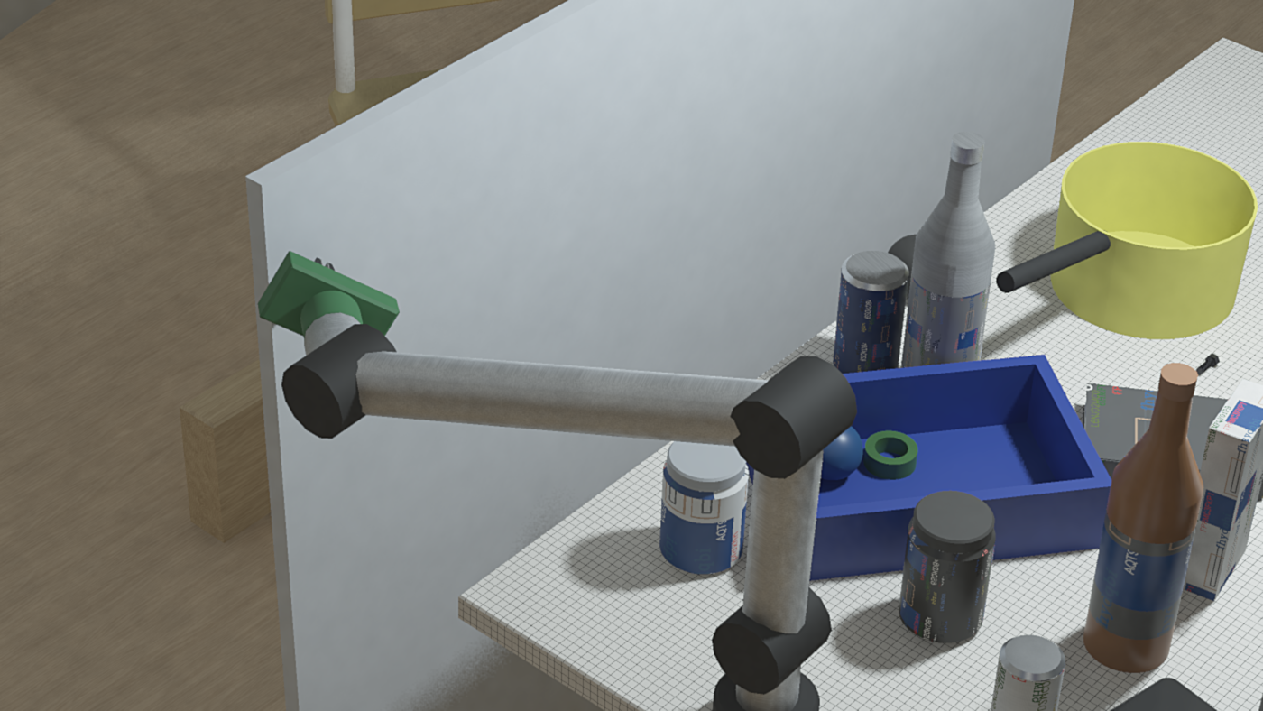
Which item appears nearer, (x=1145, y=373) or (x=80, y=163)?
(x=1145, y=373)

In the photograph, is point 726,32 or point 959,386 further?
point 726,32

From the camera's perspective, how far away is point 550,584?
232.0cm

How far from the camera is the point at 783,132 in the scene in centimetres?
284.4

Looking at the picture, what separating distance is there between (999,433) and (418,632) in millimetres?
645

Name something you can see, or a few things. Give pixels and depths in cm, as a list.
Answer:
- box (1228, 491): 225.2 cm
- can (870, 312): 250.9 cm

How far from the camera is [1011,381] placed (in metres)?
2.48

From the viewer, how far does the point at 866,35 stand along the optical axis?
9.509 feet

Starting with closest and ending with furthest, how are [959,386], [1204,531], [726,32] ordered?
[1204,531], [959,386], [726,32]

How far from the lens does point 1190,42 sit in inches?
190.17

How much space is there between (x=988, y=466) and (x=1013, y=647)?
0.41m

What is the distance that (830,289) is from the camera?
3.09 m

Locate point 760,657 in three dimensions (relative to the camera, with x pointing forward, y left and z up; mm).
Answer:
(2086, -105, -244)

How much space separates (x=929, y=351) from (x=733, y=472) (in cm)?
30.2

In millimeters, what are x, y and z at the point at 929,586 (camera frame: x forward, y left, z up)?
(2230, -258, -200)

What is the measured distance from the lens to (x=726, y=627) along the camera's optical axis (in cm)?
209.6

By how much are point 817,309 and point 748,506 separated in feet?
2.32

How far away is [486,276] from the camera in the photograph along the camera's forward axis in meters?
2.52
